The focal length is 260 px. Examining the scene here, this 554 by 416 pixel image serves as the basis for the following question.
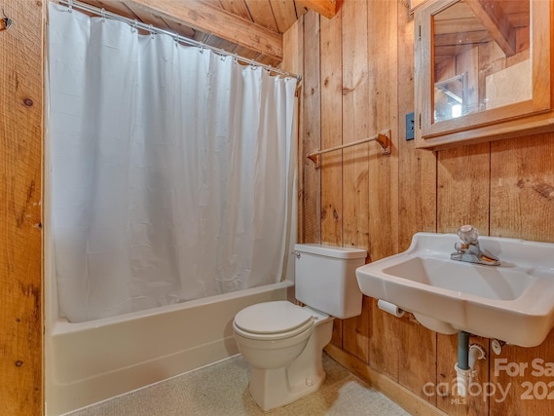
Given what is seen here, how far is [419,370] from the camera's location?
3.83 feet

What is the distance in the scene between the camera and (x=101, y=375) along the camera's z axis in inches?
51.4

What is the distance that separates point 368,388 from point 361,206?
97cm

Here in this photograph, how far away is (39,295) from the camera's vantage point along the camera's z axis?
633 millimetres

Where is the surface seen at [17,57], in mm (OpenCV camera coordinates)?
(-595, -343, 608)

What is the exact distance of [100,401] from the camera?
130cm

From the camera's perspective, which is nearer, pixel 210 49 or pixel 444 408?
pixel 444 408

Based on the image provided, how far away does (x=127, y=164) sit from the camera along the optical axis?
1400 mm

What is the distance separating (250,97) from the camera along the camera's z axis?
1773 millimetres

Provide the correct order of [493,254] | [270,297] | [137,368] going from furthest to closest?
[270,297], [137,368], [493,254]

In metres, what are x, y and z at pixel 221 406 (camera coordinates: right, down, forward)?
(-0.26, 0.95, 1.25)

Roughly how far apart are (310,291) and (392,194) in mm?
726

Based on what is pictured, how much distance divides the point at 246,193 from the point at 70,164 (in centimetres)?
94

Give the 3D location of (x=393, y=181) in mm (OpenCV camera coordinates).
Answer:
(583, -131, 1273)

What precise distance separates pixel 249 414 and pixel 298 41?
7.63 ft

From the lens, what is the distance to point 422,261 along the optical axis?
3.50ft

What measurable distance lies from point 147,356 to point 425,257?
58.4 inches

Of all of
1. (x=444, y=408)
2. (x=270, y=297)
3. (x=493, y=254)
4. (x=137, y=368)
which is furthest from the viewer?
(x=270, y=297)

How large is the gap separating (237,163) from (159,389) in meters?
1.34

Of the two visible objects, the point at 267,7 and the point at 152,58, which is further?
the point at 267,7

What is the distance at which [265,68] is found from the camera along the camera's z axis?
1.83m

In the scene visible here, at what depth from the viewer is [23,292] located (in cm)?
61

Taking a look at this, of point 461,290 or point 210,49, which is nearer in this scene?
point 461,290
